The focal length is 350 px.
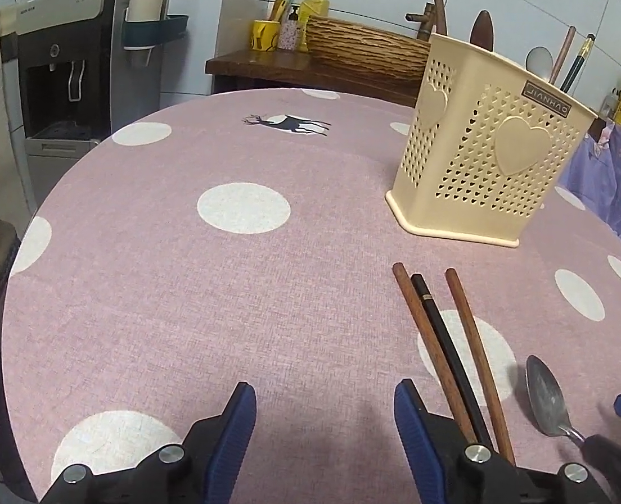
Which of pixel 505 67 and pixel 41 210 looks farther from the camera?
pixel 41 210

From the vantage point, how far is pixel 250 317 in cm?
17.8

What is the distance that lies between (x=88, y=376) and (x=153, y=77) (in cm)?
92.5

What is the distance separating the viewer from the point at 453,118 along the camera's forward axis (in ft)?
0.676

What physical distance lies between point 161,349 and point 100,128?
765 mm

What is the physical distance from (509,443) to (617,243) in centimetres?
50.8

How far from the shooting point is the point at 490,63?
0.570 ft

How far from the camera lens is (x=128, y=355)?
147mm

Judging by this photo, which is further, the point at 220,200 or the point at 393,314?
the point at 220,200

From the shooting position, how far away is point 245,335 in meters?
0.169

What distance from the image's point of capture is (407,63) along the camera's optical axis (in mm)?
743

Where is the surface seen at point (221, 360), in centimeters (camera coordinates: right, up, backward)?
(-4.3, -5.1, -15.6)

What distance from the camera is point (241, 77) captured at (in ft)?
2.595

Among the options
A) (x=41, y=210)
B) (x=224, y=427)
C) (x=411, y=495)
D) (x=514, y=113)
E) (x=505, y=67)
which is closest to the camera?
(x=224, y=427)

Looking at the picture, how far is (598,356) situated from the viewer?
200mm

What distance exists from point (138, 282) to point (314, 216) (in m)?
0.137

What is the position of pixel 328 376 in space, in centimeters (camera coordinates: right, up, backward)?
(0.9, -6.0, -15.9)

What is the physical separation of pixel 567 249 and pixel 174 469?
0.428 metres

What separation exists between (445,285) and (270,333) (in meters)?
0.128

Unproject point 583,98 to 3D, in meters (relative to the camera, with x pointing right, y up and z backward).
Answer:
(1.058, 0.668, -0.956)

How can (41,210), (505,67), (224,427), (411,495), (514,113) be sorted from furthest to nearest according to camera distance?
(41,210), (514,113), (505,67), (411,495), (224,427)

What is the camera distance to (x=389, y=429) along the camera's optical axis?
0.141 metres

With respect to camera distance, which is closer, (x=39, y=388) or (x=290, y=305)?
(x=39, y=388)
